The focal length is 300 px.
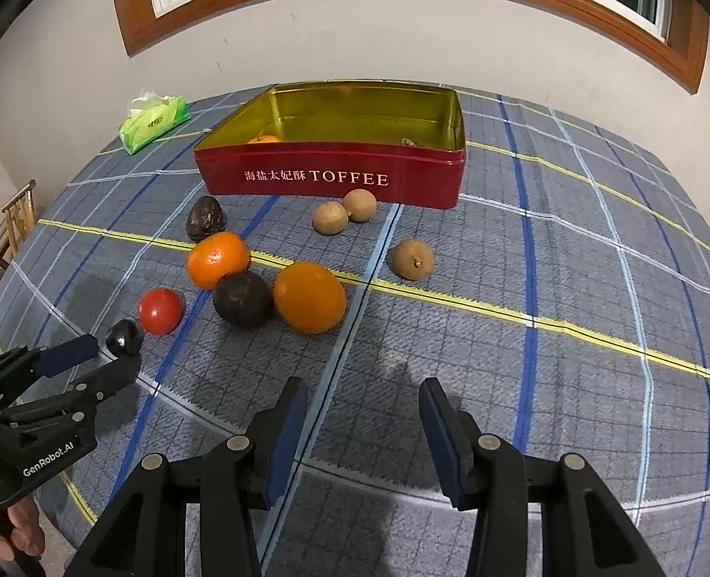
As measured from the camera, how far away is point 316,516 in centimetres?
11.0

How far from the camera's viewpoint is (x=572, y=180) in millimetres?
255

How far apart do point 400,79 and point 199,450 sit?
0.723m

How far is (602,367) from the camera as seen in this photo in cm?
13.7

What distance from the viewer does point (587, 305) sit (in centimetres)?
16.4

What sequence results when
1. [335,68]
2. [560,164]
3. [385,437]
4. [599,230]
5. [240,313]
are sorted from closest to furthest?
1. [385,437]
2. [240,313]
3. [599,230]
4. [560,164]
5. [335,68]

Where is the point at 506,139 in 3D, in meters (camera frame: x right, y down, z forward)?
(0.184, -0.187, 0.305)

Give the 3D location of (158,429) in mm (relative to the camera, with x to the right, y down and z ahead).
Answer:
(-117, 81, 136)

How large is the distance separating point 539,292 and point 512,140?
23.9cm

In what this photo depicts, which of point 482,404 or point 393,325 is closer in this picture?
point 482,404

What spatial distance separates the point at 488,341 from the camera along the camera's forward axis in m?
0.156

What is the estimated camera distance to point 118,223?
0.265 m

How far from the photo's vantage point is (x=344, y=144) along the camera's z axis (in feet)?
0.641

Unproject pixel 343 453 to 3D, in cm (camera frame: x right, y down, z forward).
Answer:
(-0.6, 7.8, 12.8)

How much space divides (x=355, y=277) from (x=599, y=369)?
0.556ft

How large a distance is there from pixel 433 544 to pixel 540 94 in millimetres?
769

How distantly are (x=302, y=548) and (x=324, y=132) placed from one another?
0.370 meters

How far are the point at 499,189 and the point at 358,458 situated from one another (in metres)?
0.243

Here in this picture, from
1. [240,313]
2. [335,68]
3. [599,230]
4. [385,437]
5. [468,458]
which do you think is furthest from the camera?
[335,68]

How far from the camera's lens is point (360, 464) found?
0.125 m

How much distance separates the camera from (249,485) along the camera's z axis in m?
0.060

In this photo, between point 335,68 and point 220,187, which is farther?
point 335,68

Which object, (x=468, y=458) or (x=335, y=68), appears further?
(x=335, y=68)
